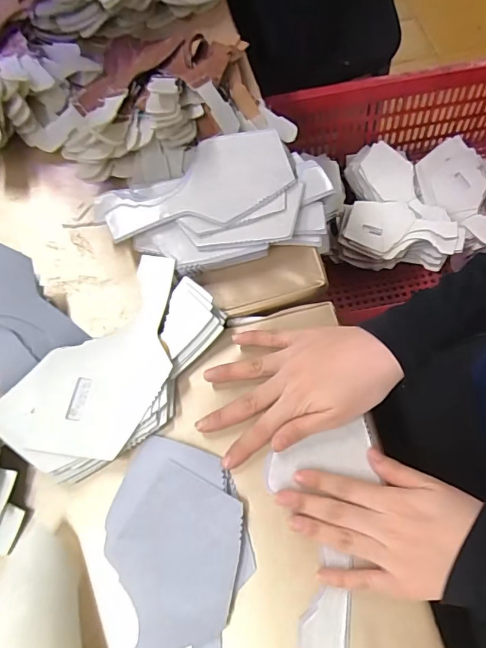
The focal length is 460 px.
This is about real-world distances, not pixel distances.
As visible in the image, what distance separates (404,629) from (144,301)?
332mm

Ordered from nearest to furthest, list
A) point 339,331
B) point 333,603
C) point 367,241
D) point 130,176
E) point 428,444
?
point 333,603 < point 339,331 < point 428,444 < point 130,176 < point 367,241

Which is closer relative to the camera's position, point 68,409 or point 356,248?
point 68,409

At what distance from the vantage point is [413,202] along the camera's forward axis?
797 mm

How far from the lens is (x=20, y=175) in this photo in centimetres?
51.8

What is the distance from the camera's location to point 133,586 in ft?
1.099

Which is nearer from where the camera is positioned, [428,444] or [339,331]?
[339,331]

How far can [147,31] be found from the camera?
584 mm

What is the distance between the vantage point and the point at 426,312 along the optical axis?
356mm

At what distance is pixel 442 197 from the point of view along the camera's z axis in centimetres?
78.5

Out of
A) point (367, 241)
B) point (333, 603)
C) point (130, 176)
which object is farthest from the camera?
point (367, 241)

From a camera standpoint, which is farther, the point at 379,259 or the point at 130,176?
the point at 379,259

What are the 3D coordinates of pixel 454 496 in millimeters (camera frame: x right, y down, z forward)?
(158, 128, 320)

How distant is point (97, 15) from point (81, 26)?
24 millimetres

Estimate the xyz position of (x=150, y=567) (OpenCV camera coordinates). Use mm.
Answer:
(-63, 176, 337)

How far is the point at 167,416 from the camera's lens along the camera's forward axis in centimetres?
39.1

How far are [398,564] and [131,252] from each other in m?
0.352

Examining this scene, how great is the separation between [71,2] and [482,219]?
654 mm

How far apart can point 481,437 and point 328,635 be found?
0.726 ft

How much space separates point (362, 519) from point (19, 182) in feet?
1.526

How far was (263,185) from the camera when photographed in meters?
0.441

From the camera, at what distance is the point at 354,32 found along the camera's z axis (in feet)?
2.622

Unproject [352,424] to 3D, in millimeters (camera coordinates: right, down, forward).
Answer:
(93, 84, 371)
